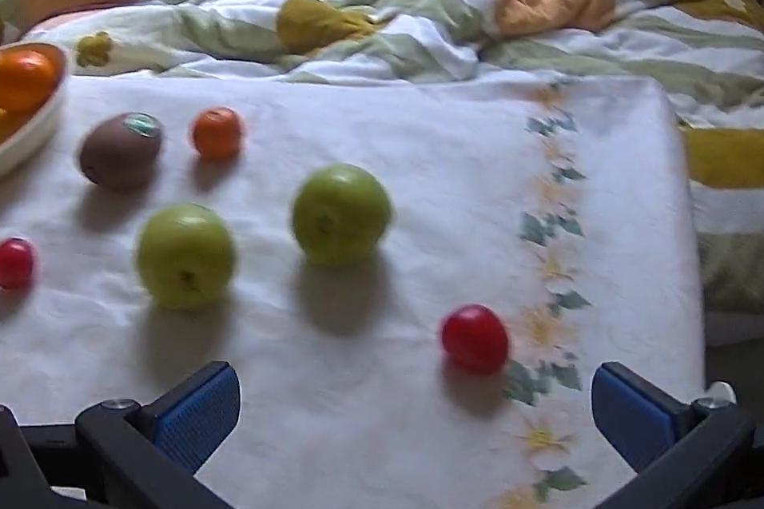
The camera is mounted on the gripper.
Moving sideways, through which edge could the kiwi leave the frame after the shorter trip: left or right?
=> left
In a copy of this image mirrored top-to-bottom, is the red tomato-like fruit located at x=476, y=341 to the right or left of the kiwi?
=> right
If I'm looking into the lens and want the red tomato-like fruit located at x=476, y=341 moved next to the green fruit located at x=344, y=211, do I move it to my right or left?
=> right
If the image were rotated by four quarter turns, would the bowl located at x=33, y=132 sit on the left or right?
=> left
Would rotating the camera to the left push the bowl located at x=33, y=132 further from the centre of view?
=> no
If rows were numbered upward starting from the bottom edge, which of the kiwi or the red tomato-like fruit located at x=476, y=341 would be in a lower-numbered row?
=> the red tomato-like fruit
